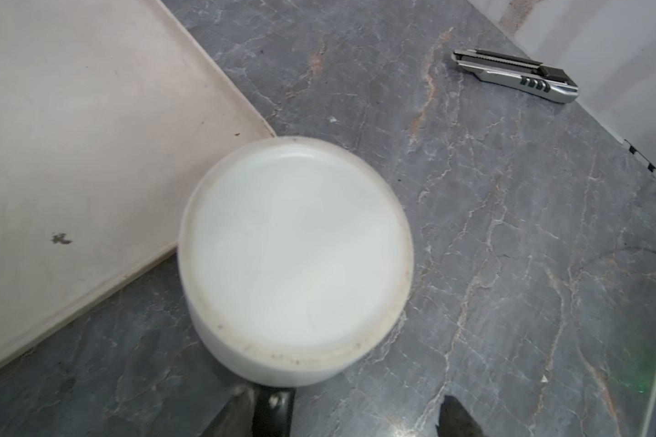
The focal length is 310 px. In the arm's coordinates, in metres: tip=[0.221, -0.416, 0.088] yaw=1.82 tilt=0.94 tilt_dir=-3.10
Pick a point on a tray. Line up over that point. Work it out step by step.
Tray: at (17, 129)
Going straight down, the gripper lands at: (302, 402)
Offset right in the picture: about -0.170 m
Offset up in the picture: about 0.130 m
Picture right, in the arm's axes = (cos(yaw), sin(yaw)) = (cos(1.82), sin(1.82)) = (-0.247, 0.969)
Picture up, in the arm's axes = (-sin(yaw), cos(yaw)) = (-0.969, -0.247)
Move = offset right * picture right + offset up * picture up = -0.170 * (-0.247, 0.969) + 0.130 * (-0.969, -0.247) = (-0.084, -0.197) m
Goal = tip + move = (0.221, -0.416) + (-0.084, -0.197) = (0.137, -0.613) m
Length of the move = sqrt((-0.084)^2 + (-0.197)^2) = 0.214 m
Lined up already (within 0.02 m)? 0.214 >= 0.02, so no
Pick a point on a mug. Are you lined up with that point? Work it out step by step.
Mug: at (296, 257)
Going straight down, the gripper lands at: (302, 402)
Offset right in the picture: about -0.020 m
Offset up in the picture: about 0.039 m
Picture right, in the arm's axes = (cos(yaw), sin(yaw)) = (cos(1.82), sin(1.82)) = (-0.247, 0.969)
Picture up, in the arm's axes = (-sin(yaw), cos(yaw)) = (-0.969, -0.247)
Move = offset right * picture right + offset up * picture up = -0.020 * (-0.247, 0.969) + 0.039 * (-0.969, -0.247) = (-0.033, -0.029) m
Goal = tip + move = (0.221, -0.416) + (-0.033, -0.029) = (0.188, -0.445) m
Length of the move = sqrt((-0.033)^2 + (-0.029)^2) = 0.044 m
Lined up (within 0.02 m)? 0.044 >= 0.02, so no
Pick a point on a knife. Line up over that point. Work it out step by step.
Knife: at (515, 76)
Going straight down, the gripper lands at: (302, 402)
Offset right in the picture: about 0.204 m
Offset up in the picture: about 0.281 m
Picture right, in the arm's axes = (cos(yaw), sin(yaw)) = (cos(1.82), sin(1.82)) = (-0.247, 0.969)
Picture up, in the arm's axes = (-sin(yaw), cos(yaw)) = (-0.969, -0.247)
Move = offset right * picture right + offset up * picture up = 0.204 * (-0.247, 0.969) + 0.281 * (-0.969, -0.247) = (-0.323, 0.128) m
Goal = tip + move = (0.221, -0.416) + (-0.323, 0.128) = (-0.102, -0.288) m
Length of the move = sqrt((-0.323)^2 + 0.128^2) = 0.347 m
Lined up already (within 0.02 m)? 0.347 >= 0.02, so no
